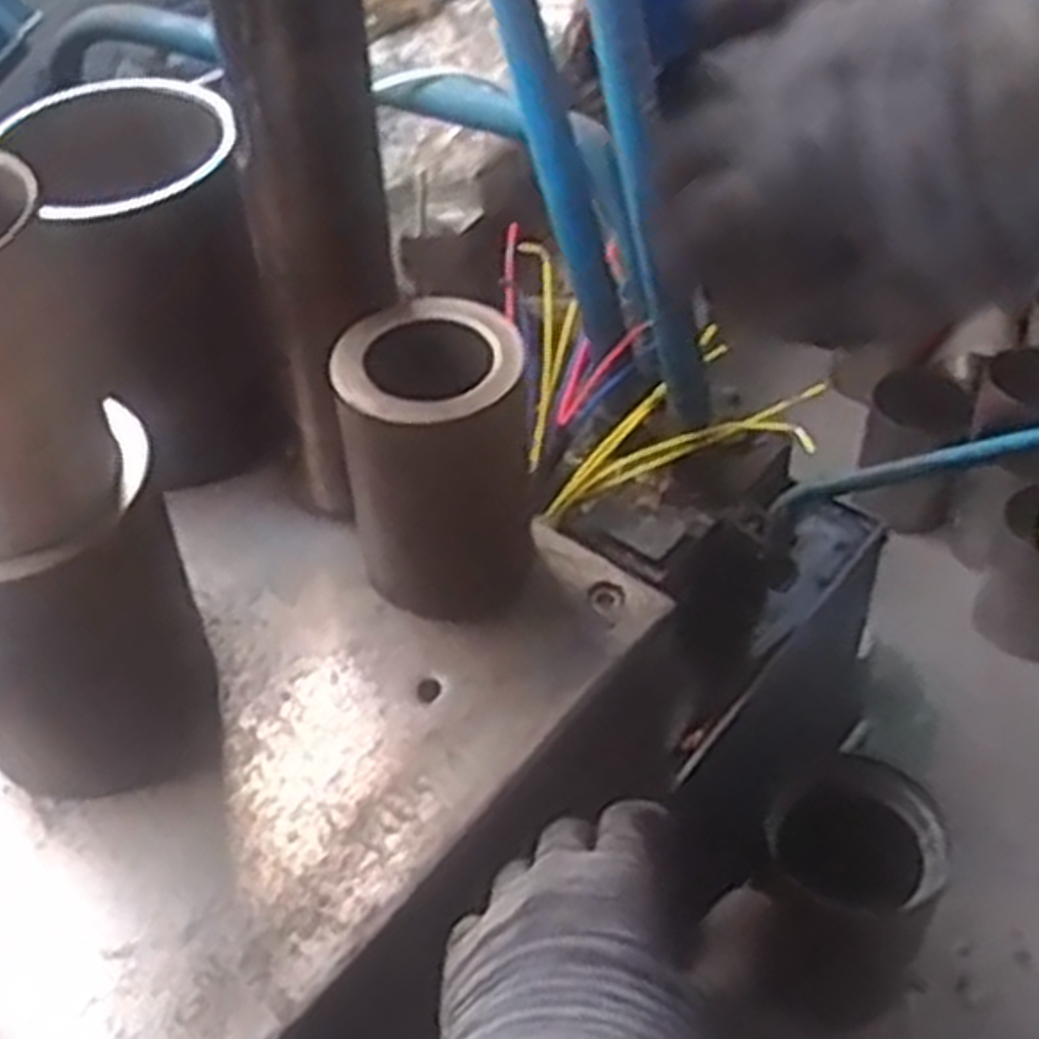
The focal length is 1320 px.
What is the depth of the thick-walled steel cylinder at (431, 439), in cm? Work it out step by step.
Endpoints: (417, 299), (471, 623)
True size ≈ 16.1 cm
Size in the image = sqrt((471 - 417)^2 + (623 - 299)^2) = 328 px
Depth = focal length * true size / size in the image = 1320 * 16.1 / 328 = 64.8 cm
